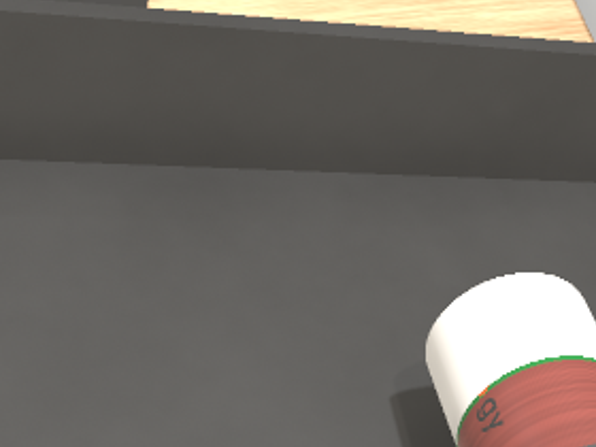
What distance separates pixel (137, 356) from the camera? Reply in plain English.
0.528 m or so.
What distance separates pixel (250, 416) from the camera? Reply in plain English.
0.519 m or so.
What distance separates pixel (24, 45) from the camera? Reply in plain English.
0.547 m or so.
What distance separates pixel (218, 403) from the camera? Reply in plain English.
0.520 m or so.
